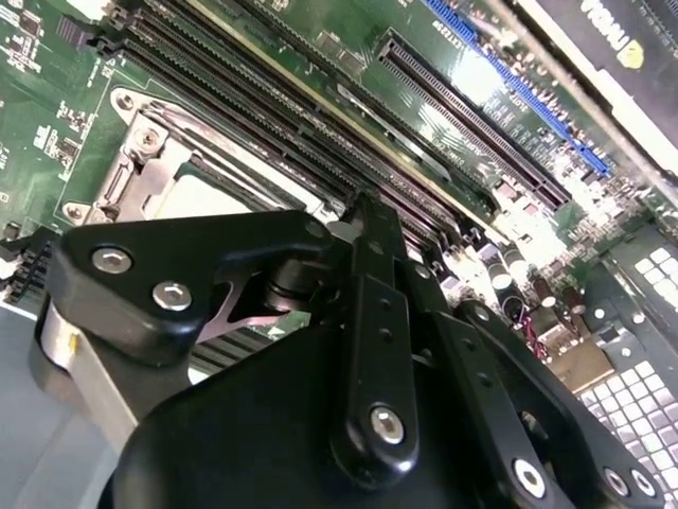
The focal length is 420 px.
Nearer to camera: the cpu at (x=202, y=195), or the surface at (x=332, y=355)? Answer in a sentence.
Weighing the cpu at (x=202, y=195) against the surface at (x=332, y=355) for camera distance, the nearer is the surface at (x=332, y=355).
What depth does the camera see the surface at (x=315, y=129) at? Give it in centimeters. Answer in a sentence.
Measured from the camera, the surface at (x=315, y=129) is 14.8 cm away.
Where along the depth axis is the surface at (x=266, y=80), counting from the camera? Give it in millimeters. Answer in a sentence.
The distance from the camera to the surface at (x=266, y=80) is 137 mm.
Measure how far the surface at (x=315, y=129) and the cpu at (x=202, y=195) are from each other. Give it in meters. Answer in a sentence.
The distance of the surface at (x=315, y=129) from the cpu at (x=202, y=195) is about 0.049 m.
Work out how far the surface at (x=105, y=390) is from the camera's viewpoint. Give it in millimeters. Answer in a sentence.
The surface at (x=105, y=390) appears at a camera distance of 69 mm.
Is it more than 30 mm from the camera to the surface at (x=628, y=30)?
Yes.
